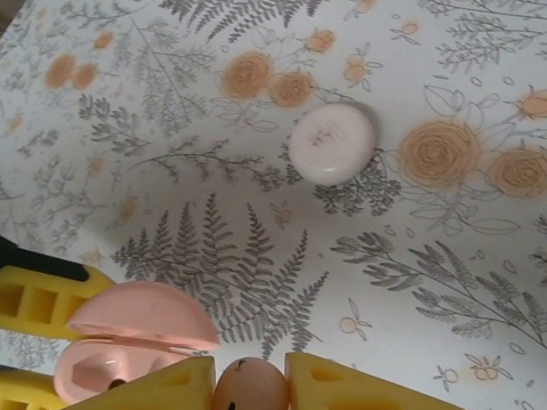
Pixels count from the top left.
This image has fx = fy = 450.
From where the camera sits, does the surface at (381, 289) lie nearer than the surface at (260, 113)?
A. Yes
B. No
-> A
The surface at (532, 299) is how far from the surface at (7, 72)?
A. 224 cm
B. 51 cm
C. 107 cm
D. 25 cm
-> B
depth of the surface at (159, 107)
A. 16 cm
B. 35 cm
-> B
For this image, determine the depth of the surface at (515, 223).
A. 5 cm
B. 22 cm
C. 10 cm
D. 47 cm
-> B
